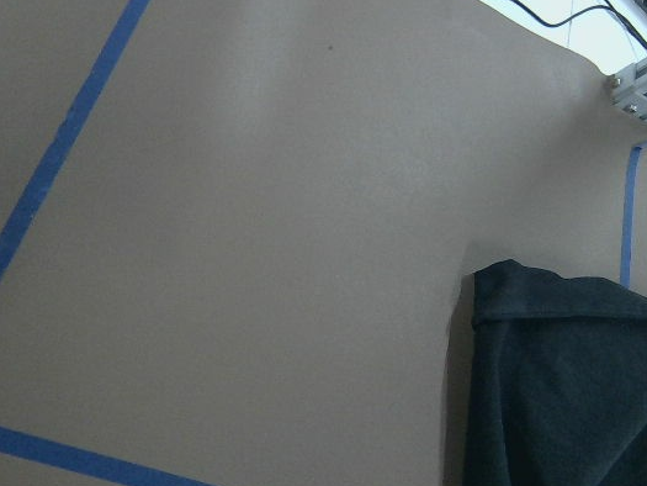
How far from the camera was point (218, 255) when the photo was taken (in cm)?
32.0

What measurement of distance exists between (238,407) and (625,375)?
282mm

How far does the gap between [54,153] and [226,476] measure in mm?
188

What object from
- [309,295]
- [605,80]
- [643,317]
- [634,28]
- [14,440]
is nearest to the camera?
[14,440]

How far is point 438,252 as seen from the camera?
0.379m

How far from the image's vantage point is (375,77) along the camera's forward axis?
398 millimetres

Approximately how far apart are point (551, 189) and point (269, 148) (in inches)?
8.85

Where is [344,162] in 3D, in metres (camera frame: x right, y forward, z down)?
(0.014, 0.369, -0.052)

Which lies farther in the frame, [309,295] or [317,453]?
[309,295]

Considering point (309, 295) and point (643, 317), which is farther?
point (643, 317)

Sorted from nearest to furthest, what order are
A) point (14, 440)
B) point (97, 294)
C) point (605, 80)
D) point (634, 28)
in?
point (14, 440) < point (97, 294) < point (605, 80) < point (634, 28)

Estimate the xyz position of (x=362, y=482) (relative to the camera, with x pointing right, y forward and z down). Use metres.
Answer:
(0.022, 0.317, 0.131)

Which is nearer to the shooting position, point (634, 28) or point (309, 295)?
point (309, 295)

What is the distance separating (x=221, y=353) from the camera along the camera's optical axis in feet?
1.005

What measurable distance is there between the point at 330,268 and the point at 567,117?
257mm

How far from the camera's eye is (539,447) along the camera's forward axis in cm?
36.0

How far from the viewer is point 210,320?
0.309 m

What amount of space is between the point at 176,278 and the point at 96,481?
0.103 meters

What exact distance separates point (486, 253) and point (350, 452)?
0.163 metres

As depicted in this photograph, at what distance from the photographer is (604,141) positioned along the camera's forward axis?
473 mm

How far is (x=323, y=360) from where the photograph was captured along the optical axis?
32.7cm

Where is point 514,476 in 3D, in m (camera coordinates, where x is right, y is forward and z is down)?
(0.115, 0.346, 0.141)

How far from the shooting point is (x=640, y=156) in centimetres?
48.7
